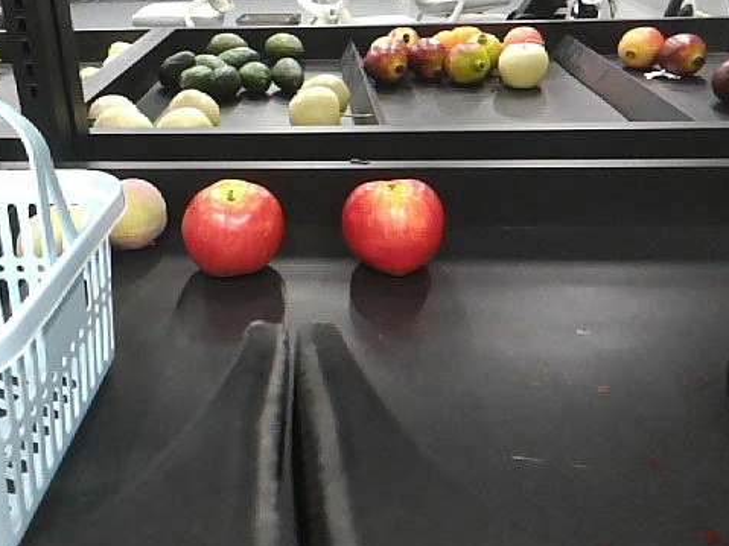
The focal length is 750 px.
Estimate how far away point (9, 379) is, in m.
0.397
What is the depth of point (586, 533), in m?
0.433
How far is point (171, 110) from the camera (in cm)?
107.7
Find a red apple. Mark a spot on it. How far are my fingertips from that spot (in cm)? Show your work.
Where the fingertips would meet: at (290, 381), depth ≈ 12.0 cm
Red apple: at (393, 221), depth ≈ 69.0 cm
Ahead = object depth - fingertip depth = 69.0 - 12.0 = 57.0 cm
Right of the fingertips ≈ 9.5 cm
Down from the fingertips ≈ -0.4 cm
Total distance = √(ahead² + right² + down²) = √(57.0² + 9.5² + (-0.4)²) = 57.8 cm
